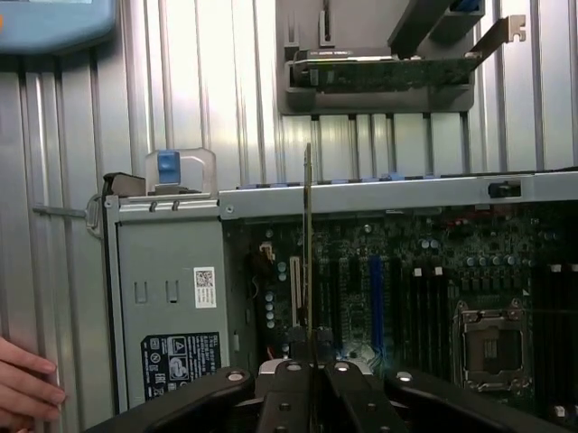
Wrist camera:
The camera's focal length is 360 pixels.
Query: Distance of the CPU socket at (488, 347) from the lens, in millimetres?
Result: 359
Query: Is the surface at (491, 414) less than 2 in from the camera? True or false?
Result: False
